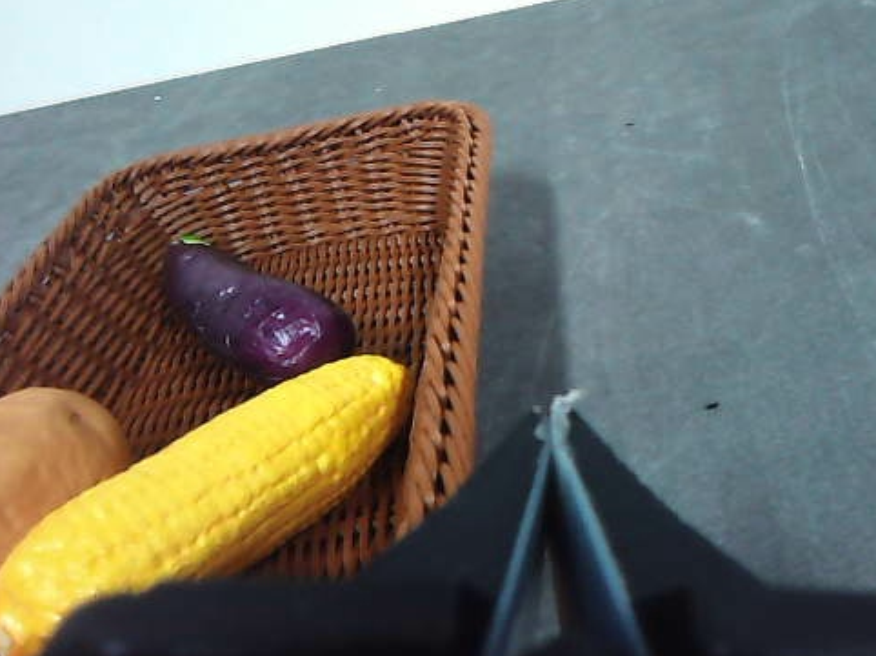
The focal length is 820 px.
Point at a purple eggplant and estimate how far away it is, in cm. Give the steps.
Location: (258, 315)
Endpoints: (231, 362), (271, 277)
Size in pixels = √((271 - 231)² + (362 - 277)²) = 94 px
Real size ≈ 3.4 cm
Distance = focal length · real size / size in pixels = 820 · 3.4 / 94 = 29.7 cm
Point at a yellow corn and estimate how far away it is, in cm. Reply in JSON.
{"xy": [193, 498], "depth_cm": 21.3}
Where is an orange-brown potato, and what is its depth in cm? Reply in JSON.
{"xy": [20, 462], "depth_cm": 22.5}
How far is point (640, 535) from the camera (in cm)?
8.8
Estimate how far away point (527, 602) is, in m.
0.098
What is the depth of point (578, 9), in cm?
68.3
